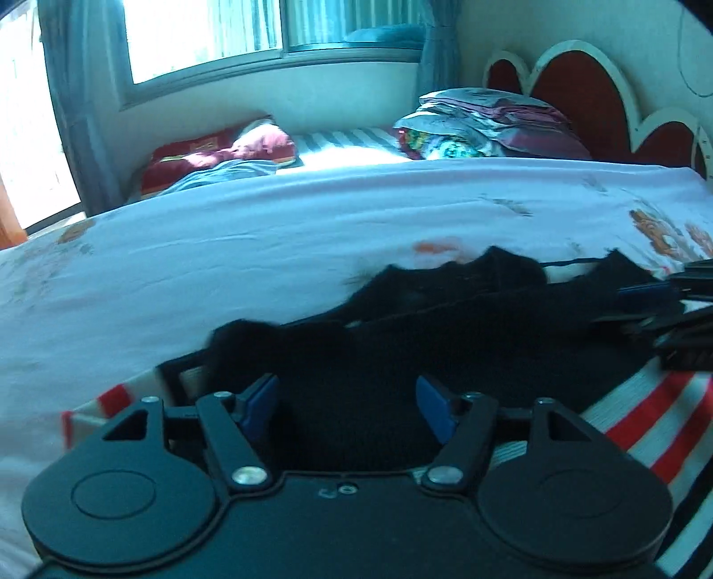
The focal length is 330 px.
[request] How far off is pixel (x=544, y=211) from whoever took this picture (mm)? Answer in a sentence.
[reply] The camera is separated from pixel (x=544, y=211) by 326 mm.
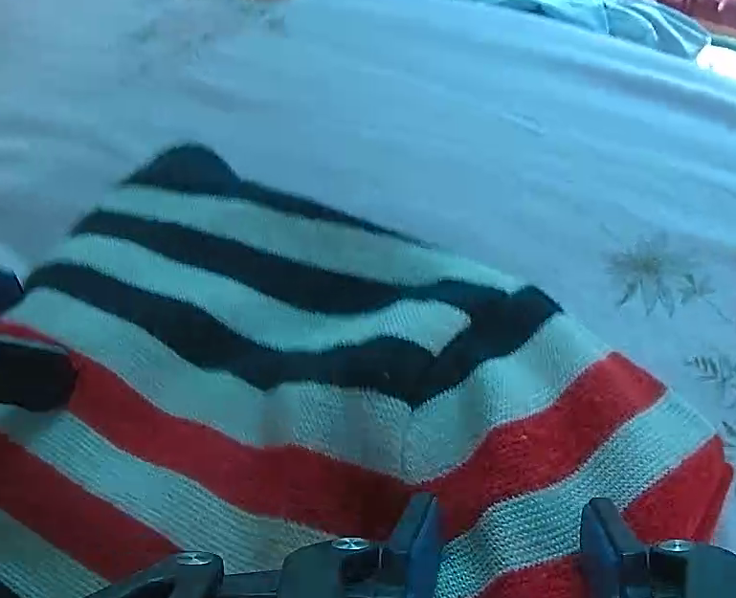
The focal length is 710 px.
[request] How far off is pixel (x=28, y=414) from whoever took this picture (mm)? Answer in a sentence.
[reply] The camera is separated from pixel (x=28, y=414) by 192 mm.
